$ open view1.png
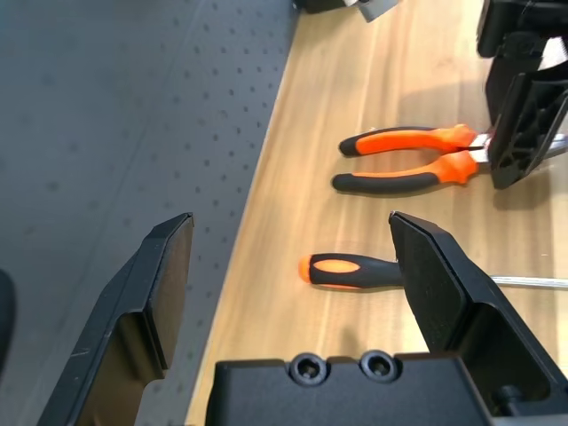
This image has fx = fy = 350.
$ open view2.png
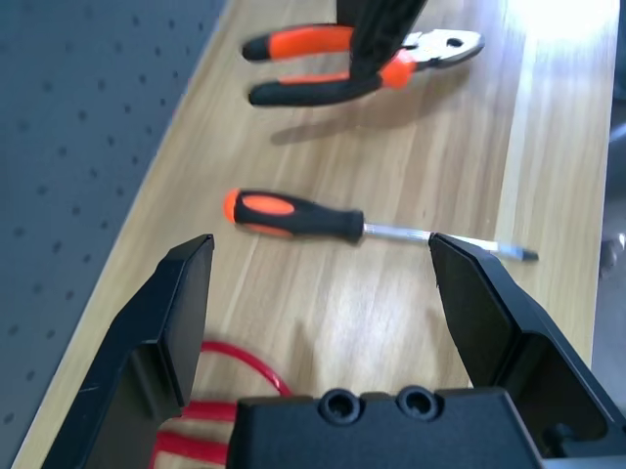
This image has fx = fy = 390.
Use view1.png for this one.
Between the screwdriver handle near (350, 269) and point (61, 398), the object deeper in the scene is the screwdriver handle near (350, 269).
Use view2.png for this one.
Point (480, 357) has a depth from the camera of 9.6 cm.
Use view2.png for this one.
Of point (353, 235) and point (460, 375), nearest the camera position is point (460, 375).
